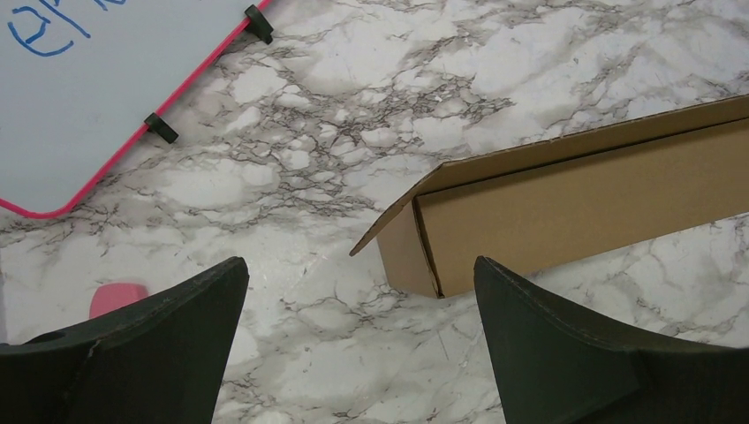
Prompt: Is the left half of the image free of the part of the box near (537, 205)?
Response: Yes.

Prompt: Where should a text box go to avoid covering the box near (537, 205), left or right?
Response: Left.

